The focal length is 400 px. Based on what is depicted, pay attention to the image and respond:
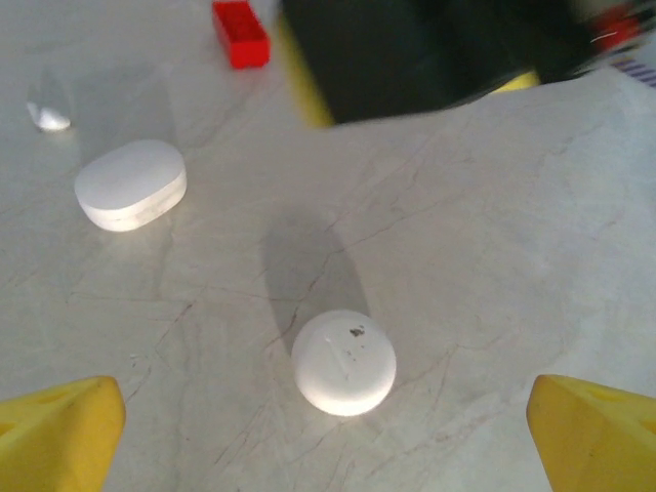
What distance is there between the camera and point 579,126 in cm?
35.3

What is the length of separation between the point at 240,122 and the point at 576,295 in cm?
25.0

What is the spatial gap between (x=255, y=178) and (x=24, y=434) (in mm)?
209

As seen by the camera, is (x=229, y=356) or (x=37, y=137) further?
(x=37, y=137)

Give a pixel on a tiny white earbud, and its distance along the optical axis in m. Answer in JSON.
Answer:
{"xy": [47, 112], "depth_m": 0.252}

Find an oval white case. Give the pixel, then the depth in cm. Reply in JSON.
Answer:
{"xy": [129, 185], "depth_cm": 21.0}

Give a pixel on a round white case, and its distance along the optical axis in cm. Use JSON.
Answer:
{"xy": [343, 361], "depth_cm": 18.2}

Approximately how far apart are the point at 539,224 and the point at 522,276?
50 millimetres

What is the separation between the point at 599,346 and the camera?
0.753ft

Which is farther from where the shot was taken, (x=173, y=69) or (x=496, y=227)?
(x=173, y=69)

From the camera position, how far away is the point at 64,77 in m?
0.286

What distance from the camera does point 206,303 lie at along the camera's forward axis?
208mm

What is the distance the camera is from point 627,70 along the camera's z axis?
0.476 meters

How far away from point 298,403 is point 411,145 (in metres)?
0.204

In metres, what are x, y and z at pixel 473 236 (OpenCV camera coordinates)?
(0.098, -0.007, 0.262)

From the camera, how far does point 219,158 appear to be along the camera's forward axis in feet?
0.869

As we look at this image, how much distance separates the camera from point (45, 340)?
7.30 inches

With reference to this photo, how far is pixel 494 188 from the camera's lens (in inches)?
11.44

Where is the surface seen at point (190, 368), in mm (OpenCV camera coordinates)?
(-62, 57, 189)

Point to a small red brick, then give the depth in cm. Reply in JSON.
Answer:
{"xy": [241, 18], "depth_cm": 32.1}

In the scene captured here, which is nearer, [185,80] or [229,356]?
[229,356]
